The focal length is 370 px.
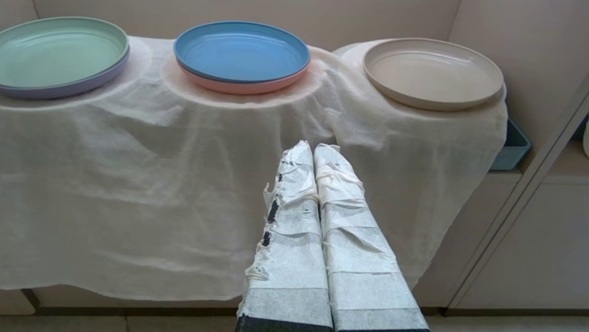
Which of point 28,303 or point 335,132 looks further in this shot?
point 28,303

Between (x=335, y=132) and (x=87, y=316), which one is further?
(x=87, y=316)

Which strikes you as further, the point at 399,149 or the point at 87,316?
the point at 87,316

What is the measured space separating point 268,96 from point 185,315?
0.522 m

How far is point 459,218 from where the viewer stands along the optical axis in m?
0.580

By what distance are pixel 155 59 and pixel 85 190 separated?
21.8 cm

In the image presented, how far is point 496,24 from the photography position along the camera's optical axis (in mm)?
619

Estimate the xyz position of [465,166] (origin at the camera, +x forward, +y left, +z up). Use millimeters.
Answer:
(508, -230, -2)

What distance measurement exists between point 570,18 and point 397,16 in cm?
33.4

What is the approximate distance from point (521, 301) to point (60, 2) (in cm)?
106.7

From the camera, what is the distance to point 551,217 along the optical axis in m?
0.589

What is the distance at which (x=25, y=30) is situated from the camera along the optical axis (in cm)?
54.2

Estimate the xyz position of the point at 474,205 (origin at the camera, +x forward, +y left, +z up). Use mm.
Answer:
(563, -271, -60)

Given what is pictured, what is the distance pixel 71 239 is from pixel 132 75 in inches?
9.20

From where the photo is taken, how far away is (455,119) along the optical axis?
0.488m

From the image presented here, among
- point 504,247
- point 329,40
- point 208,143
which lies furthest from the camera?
point 329,40

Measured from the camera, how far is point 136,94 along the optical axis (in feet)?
1.584

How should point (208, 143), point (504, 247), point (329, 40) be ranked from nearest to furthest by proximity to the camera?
point (208, 143), point (504, 247), point (329, 40)

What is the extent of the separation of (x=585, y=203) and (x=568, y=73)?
9.02 inches

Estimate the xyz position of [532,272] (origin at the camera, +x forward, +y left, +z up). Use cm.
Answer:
(67.8, -43.4, -19.4)

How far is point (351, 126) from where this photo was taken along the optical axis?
499 millimetres

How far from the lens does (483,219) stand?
1.916ft

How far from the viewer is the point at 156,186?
1.515 ft
